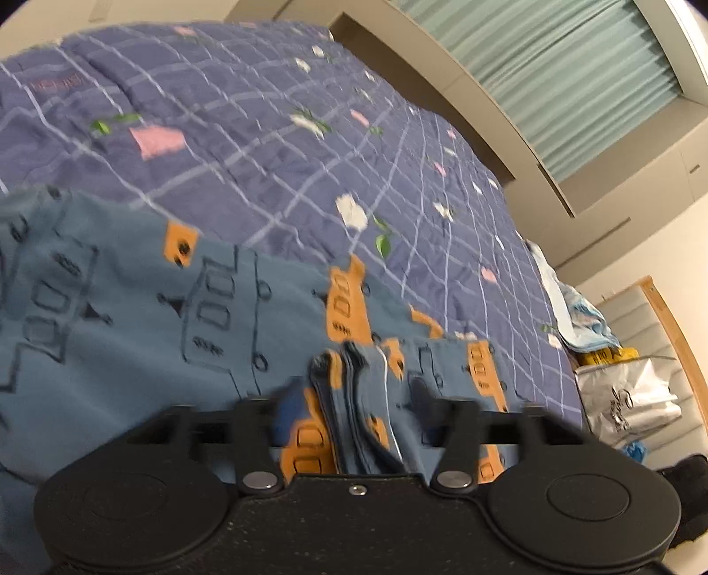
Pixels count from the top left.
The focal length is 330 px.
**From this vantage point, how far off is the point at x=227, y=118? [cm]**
25.3

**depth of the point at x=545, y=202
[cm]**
172.9

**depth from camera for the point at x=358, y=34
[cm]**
136.1

